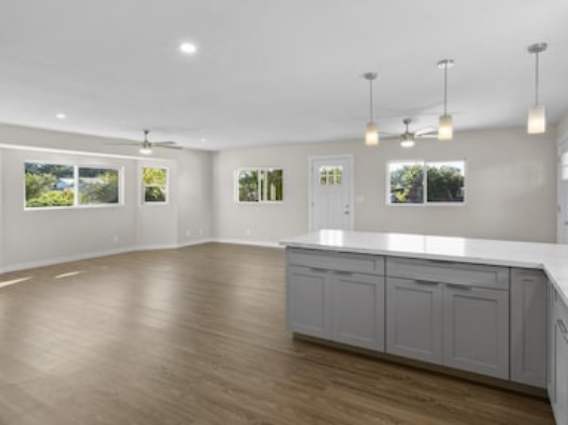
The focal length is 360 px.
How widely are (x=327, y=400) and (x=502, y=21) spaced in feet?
8.88

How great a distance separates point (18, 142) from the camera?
616 cm

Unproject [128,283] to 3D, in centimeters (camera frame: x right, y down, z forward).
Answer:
(-221, 101, 555)

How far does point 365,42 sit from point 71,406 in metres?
3.13

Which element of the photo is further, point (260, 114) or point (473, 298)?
point (260, 114)

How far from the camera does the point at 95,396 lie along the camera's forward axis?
8.34 feet

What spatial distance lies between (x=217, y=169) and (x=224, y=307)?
229 inches

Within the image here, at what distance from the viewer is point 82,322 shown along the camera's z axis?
3966mm

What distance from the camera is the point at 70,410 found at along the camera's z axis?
2.39 meters

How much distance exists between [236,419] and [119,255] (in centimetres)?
651

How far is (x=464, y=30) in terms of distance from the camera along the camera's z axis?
234 centimetres

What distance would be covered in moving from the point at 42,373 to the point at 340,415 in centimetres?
220

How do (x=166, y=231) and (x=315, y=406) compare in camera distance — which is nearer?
(x=315, y=406)

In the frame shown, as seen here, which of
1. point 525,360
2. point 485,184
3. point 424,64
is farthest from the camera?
point 485,184

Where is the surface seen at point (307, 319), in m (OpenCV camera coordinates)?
(0.22, 0.90, 3.12)

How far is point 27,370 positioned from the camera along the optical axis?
9.66 feet

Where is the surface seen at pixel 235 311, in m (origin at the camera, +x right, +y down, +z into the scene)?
(-0.51, 1.09, 4.15)

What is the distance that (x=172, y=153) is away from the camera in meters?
8.67

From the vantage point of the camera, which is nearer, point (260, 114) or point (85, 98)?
point (85, 98)

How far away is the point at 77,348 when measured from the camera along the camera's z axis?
3301 mm

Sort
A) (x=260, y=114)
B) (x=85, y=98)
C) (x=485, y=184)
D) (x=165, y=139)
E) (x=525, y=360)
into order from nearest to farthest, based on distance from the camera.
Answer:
(x=525, y=360) < (x=85, y=98) < (x=260, y=114) < (x=485, y=184) < (x=165, y=139)

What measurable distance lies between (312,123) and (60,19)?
389cm

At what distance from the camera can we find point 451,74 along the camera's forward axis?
3277 mm
